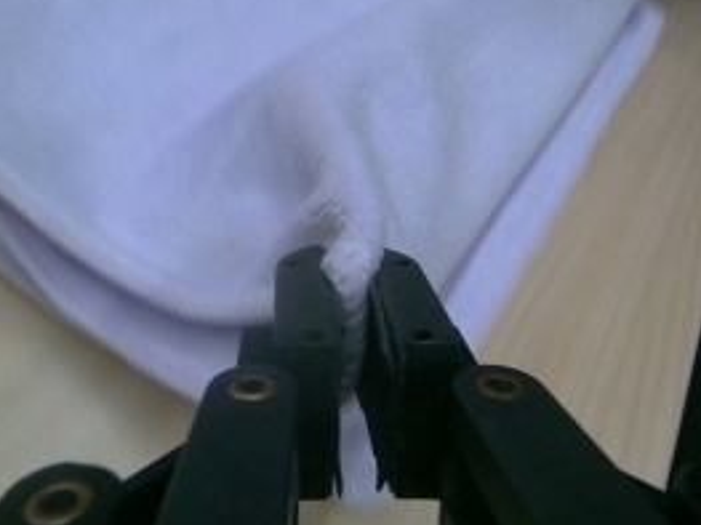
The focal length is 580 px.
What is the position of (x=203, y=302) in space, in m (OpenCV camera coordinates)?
(-0.032, 0.009, 0.124)

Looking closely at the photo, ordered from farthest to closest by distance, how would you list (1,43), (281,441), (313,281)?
1. (1,43)
2. (313,281)
3. (281,441)

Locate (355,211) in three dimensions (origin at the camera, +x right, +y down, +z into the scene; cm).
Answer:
(0.1, -1.0, 11.6)

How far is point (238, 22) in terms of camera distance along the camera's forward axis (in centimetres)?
21.4

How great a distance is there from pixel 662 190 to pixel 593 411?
136mm

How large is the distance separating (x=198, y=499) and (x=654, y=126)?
32.4cm

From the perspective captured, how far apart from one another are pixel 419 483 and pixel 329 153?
83mm

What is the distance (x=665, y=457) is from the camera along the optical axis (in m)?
0.20

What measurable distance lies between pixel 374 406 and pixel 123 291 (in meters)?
0.08

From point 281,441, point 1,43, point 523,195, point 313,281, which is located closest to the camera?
point 281,441

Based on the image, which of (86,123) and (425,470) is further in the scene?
(86,123)

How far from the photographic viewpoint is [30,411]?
141 millimetres

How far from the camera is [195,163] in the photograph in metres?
0.17

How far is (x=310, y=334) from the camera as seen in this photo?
0.258 ft

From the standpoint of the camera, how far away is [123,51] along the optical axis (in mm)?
186

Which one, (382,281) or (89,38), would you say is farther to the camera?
(89,38)

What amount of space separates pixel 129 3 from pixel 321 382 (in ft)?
0.57

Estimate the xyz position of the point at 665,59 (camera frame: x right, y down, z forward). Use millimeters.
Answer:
(183, -119, 359)

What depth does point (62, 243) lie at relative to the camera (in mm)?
130

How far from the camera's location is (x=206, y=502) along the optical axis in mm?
51

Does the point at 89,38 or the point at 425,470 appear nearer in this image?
the point at 425,470

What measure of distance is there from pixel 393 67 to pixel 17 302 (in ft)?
0.43

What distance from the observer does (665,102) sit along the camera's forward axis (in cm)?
33.0
